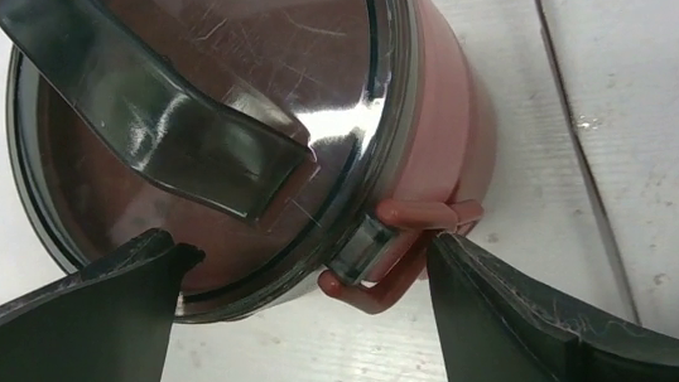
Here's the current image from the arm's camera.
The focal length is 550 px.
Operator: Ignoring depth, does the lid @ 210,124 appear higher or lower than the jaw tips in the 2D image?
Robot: higher
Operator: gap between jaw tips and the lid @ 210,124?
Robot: approximately 0.046 m
